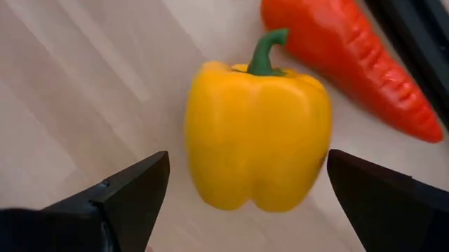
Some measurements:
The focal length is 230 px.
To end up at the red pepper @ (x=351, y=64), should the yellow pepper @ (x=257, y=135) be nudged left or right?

right

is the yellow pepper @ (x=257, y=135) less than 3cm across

no

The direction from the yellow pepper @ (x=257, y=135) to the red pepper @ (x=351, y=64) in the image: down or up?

up

